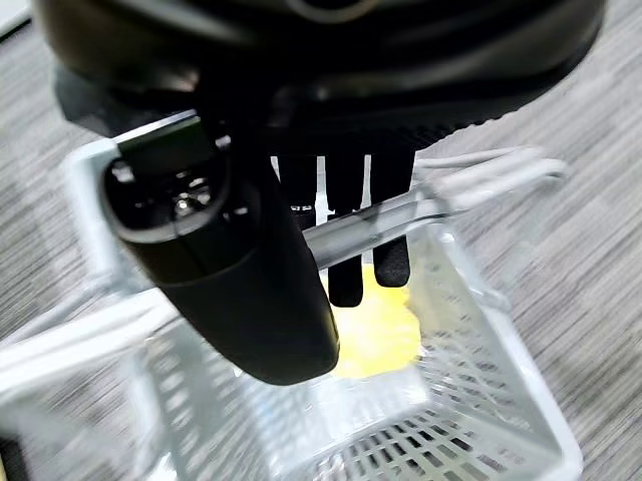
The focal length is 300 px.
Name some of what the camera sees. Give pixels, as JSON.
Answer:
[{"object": "yellow vegetable", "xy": [381, 336]}]

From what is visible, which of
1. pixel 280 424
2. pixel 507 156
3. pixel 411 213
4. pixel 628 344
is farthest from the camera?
pixel 628 344

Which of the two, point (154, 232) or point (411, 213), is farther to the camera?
point (411, 213)

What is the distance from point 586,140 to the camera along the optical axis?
2.178 feet

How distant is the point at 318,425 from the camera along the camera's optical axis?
399 mm

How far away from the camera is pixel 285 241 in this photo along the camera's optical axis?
0.06m

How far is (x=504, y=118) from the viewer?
28.35 inches

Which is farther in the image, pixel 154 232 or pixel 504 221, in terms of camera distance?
pixel 504 221

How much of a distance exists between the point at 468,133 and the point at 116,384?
98.7 cm

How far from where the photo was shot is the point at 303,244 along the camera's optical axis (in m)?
0.07

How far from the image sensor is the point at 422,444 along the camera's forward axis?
0.30 m

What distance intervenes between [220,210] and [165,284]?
1.9 cm

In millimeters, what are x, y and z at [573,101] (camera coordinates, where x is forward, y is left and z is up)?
(703, -594, 346)

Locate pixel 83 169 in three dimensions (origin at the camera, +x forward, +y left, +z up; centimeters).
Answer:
(26.5, 20.5, 7.0)

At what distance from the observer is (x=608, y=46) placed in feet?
2.42

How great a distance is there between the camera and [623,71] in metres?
0.70

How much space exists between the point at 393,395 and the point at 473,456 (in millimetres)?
131
